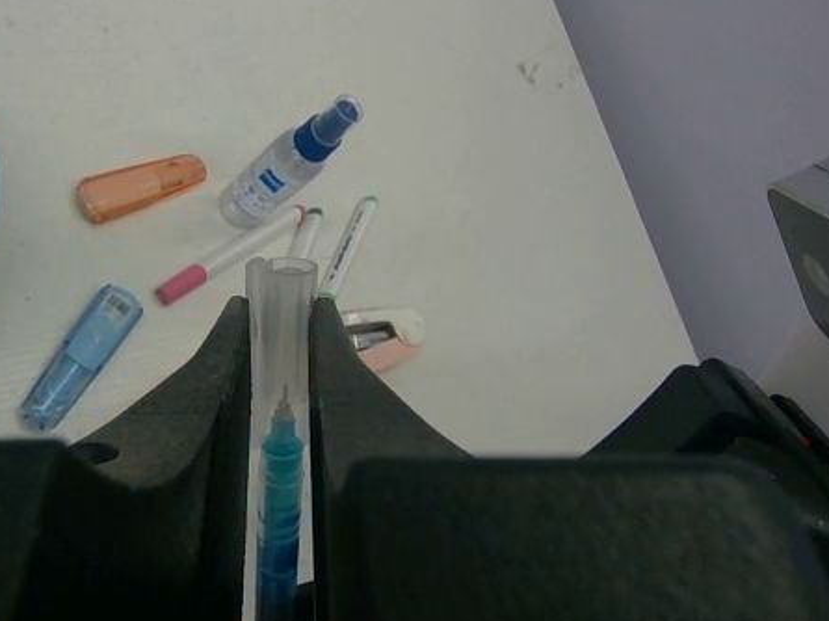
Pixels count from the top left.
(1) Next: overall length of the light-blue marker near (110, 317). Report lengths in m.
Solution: 0.085
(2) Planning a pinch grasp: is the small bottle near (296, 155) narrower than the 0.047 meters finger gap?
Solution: yes
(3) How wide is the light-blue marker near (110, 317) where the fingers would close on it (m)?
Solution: 0.023
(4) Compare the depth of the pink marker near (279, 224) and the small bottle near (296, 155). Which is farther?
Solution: pink marker
